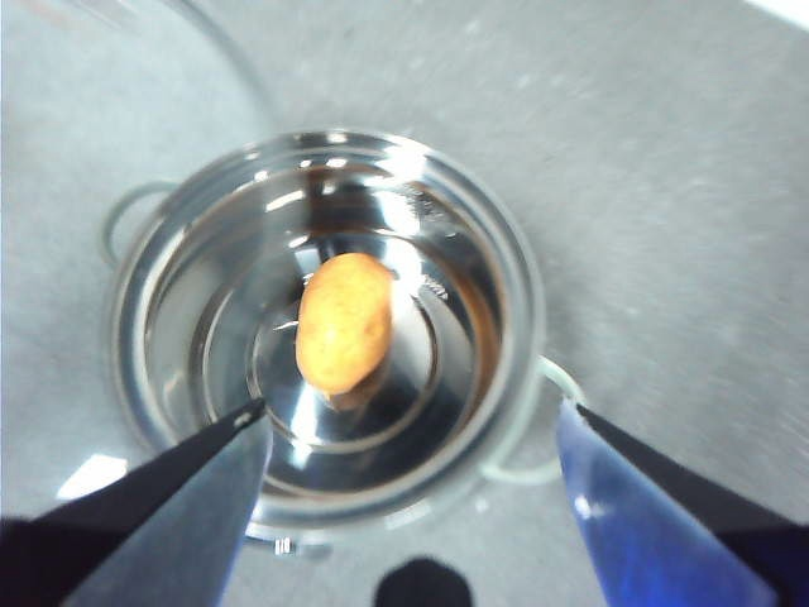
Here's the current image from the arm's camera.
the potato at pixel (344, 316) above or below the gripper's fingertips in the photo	Above.
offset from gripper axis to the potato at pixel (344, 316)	4.1cm to the left, then 5.7cm down.
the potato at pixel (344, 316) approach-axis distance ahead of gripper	19.3cm.
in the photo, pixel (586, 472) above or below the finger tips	Below.
